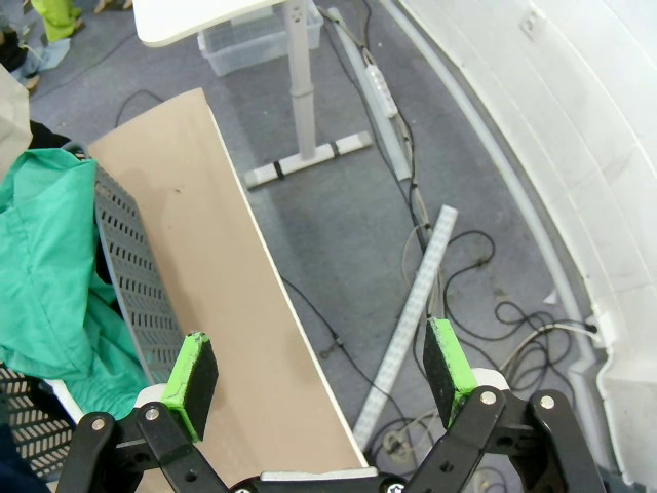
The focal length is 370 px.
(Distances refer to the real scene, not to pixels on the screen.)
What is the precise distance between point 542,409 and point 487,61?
149.6cm

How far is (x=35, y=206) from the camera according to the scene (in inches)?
9.98

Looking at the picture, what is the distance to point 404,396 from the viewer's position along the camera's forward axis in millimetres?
1212

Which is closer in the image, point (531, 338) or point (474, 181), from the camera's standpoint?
point (531, 338)

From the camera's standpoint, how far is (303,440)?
0.36 meters

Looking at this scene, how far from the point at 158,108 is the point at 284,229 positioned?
901 millimetres

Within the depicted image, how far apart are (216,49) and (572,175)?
1.52 meters

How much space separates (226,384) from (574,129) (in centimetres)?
120.2

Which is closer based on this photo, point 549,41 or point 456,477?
point 456,477

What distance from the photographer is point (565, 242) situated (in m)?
1.23

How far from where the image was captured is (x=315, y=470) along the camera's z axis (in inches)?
13.97

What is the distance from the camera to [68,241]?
0.26 m

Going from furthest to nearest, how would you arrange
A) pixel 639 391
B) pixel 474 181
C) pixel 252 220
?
1. pixel 474 181
2. pixel 639 391
3. pixel 252 220

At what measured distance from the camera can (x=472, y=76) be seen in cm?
135.7

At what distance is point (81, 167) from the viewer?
0.26 meters

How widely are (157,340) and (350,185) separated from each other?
1141mm

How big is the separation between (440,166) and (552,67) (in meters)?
0.59

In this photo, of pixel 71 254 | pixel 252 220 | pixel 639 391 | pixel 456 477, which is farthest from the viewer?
pixel 639 391

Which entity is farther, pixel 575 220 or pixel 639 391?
pixel 575 220

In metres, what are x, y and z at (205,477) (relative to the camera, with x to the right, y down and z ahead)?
(-0.028, 0.051, 0.072)

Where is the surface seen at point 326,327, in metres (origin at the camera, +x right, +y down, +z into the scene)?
(-0.006, 0.245, 1.269)

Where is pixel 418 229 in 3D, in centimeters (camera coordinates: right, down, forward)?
(32.4, -9.5, 133.1)

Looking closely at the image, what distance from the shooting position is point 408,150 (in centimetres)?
139.1
